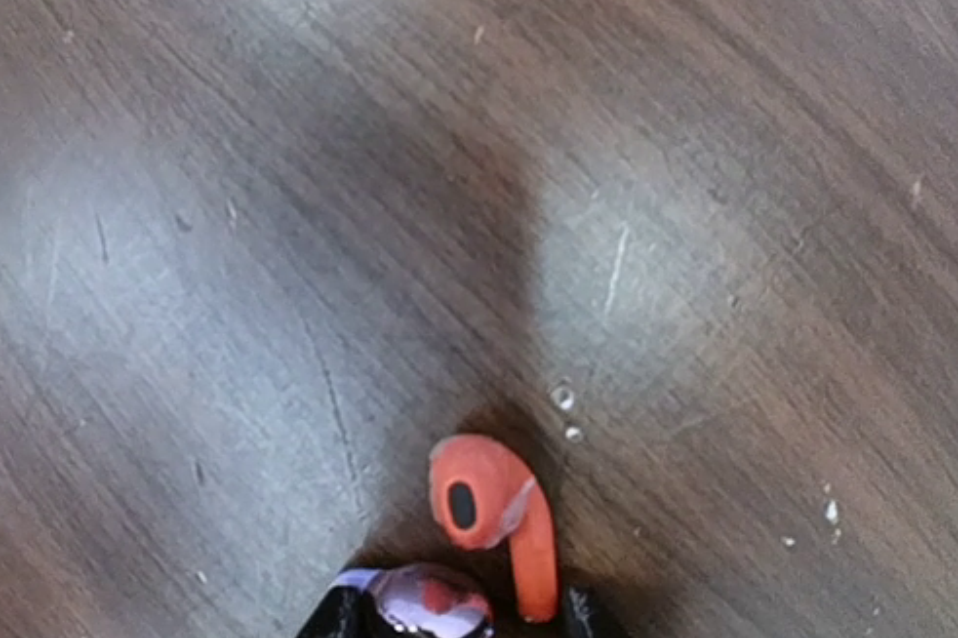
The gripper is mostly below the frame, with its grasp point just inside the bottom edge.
How much space is there between your fingertips and the earbud located at 486,494 in mm? Return JSON.
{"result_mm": 26}

